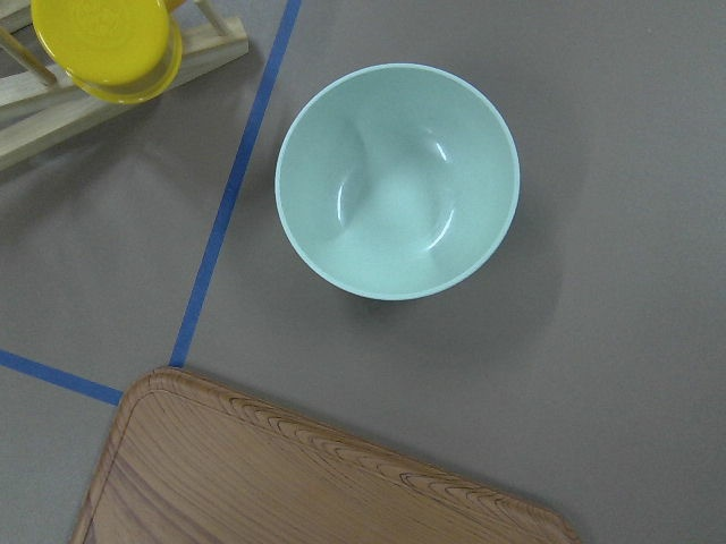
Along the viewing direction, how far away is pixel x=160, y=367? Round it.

That's 35 cm.

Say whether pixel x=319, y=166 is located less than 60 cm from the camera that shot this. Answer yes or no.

Yes.

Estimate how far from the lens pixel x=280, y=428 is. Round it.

The depth is 32 cm.

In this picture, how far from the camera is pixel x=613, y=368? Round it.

I'd estimate 32 cm.

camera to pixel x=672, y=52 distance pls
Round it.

34 cm or so.

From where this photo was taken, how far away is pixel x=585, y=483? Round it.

Depth: 31 cm.

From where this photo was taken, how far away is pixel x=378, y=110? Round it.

I'd say 32 cm.

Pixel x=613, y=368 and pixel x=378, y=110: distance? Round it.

Around 21 cm.

